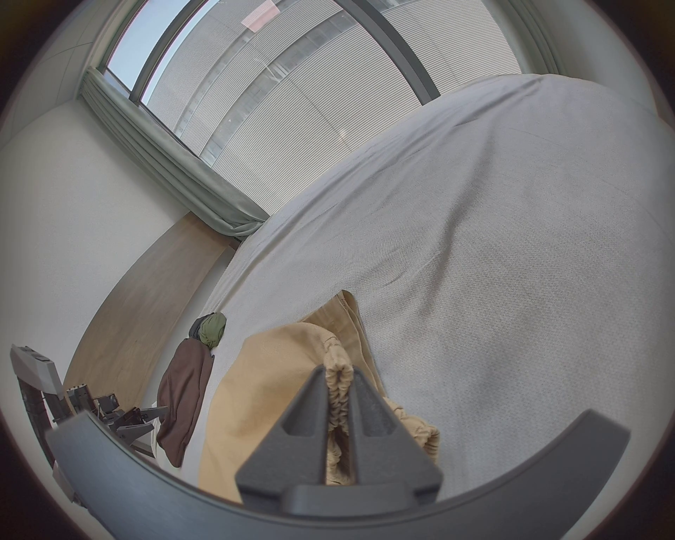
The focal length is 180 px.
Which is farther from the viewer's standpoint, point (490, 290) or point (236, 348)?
point (236, 348)

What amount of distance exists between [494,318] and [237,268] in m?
0.935

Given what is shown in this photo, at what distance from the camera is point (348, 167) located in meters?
0.641

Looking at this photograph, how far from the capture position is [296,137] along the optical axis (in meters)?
0.956

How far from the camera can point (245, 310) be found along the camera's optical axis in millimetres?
406

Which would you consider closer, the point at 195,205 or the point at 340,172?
the point at 340,172

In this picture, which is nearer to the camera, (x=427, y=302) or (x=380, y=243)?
(x=427, y=302)

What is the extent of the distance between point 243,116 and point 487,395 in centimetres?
144.8

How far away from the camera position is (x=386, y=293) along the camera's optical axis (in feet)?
0.562

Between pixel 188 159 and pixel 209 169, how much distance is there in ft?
0.527

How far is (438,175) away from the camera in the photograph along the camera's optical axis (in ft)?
0.759

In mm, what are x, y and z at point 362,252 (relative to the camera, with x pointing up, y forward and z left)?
(23, 237, -34)

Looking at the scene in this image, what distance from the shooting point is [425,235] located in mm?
181

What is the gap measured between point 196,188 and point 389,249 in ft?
4.522

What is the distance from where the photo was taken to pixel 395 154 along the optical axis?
395 millimetres

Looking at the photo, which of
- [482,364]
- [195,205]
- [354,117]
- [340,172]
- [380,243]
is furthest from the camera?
[195,205]

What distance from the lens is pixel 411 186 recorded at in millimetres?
260

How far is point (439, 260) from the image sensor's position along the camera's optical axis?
0.151m

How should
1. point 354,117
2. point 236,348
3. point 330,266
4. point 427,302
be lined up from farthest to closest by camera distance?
point 354,117, point 236,348, point 330,266, point 427,302

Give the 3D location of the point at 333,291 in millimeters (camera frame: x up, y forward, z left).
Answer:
(-27, 229, 5)

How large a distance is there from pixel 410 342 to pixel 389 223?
0.164 m

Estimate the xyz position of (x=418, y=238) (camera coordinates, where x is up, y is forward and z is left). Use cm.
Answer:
(3.4, 18.5, -8.7)

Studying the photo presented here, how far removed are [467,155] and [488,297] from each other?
240 mm
